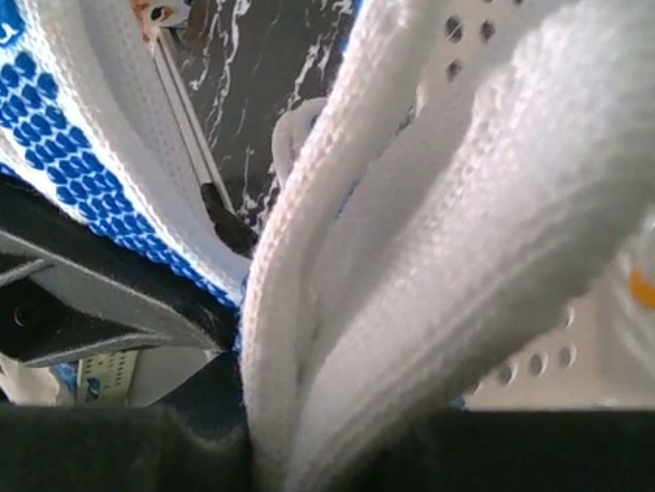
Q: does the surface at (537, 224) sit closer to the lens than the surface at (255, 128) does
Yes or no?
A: Yes.
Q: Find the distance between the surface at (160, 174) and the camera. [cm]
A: The range from the camera to the surface at (160, 174) is 7.9 cm.
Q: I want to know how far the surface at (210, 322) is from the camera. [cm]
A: The surface at (210, 322) lies at roughly 9.4 cm from the camera.
